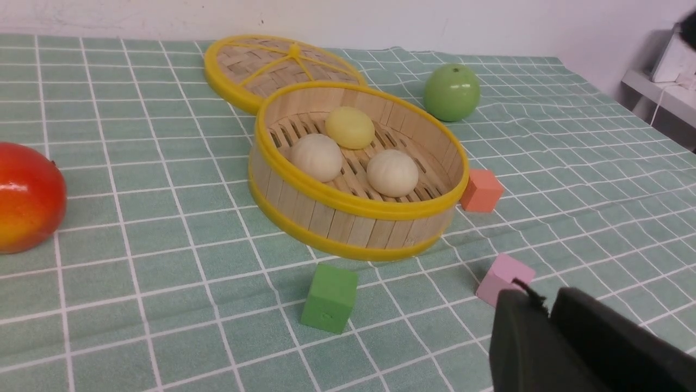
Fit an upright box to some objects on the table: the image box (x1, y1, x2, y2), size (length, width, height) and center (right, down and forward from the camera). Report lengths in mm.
1. green block: [301, 264, 358, 334], [34, 34, 34], [-15, 82, 379] mm

